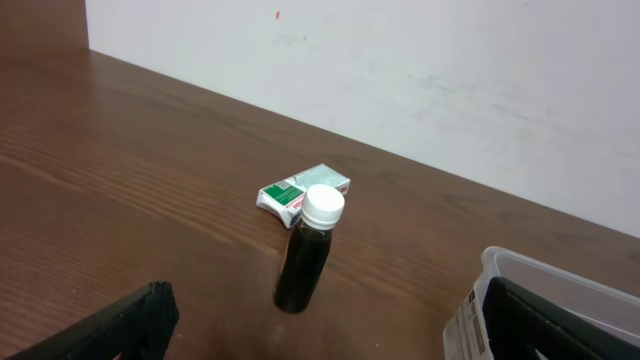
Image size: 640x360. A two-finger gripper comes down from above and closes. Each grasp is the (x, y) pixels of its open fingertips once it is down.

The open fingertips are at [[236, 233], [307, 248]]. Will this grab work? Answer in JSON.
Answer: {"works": false, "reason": "slips"}

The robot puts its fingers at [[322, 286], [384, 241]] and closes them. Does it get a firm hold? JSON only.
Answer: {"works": false, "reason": "misses"}

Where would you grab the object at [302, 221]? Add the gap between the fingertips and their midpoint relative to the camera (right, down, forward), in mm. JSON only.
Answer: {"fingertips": [[282, 218], [345, 240]], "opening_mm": 51, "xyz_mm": [-6, 37, 248]}

